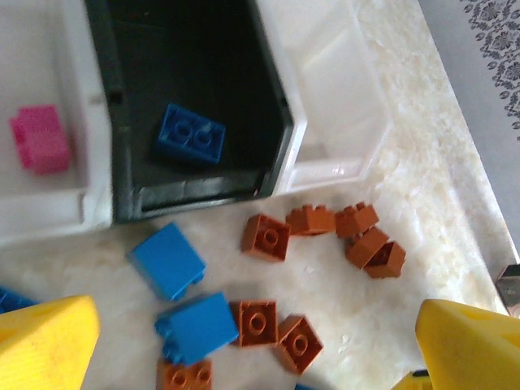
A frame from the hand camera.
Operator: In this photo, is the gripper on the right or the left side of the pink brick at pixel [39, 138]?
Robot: right
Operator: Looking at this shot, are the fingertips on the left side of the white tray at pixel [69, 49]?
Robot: no
